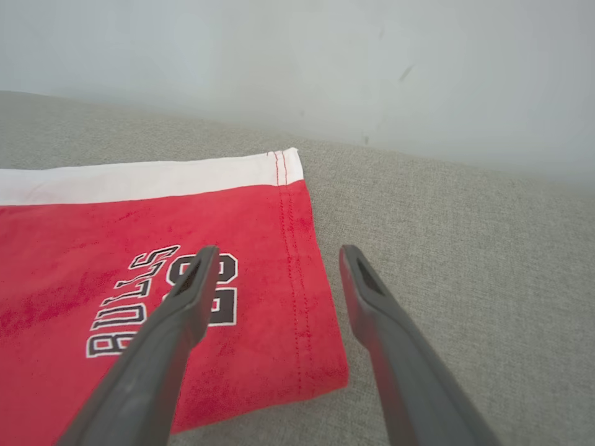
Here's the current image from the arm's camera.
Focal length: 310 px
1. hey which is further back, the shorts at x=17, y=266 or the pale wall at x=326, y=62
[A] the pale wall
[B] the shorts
A
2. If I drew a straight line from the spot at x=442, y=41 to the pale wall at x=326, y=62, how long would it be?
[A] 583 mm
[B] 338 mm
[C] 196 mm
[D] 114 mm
D
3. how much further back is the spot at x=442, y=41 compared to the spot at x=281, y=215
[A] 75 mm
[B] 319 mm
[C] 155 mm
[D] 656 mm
A
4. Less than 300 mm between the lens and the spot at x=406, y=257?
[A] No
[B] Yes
B
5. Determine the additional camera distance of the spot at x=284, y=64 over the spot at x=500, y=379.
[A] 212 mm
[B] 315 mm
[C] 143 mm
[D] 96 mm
A
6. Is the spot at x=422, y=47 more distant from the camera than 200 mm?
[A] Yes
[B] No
A
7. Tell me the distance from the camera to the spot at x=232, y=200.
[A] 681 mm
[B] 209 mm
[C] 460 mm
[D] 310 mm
B
